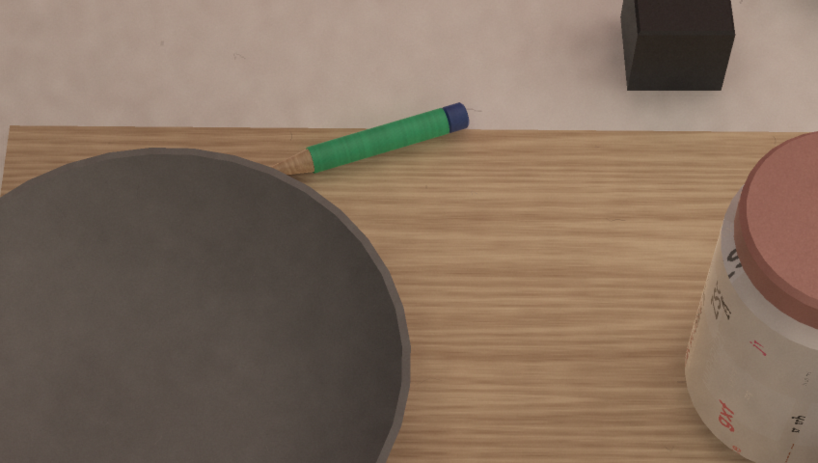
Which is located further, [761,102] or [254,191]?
[761,102]

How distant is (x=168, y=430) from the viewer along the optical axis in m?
0.686

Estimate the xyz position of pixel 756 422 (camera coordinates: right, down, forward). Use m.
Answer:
(0.120, 0.066, 0.659)

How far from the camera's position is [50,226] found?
0.706 m

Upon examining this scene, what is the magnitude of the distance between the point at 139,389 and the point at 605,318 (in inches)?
6.89

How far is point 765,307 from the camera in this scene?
0.612 metres

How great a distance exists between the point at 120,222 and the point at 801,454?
0.860 ft

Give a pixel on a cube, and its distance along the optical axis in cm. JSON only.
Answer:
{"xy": [676, 43], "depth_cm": 75.1}

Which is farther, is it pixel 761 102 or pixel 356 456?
pixel 761 102

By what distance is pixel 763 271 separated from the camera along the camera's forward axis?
60.2 cm

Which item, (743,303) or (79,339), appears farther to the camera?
(79,339)

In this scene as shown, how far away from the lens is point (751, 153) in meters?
0.761

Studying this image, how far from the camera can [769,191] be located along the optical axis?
0.616m

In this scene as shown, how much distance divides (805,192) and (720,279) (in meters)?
0.041

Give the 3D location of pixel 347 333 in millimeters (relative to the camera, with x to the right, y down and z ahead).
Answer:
(-22, 37, 691)

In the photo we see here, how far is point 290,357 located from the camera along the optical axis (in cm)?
70.1

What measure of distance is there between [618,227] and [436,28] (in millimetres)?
120

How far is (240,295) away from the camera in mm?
713
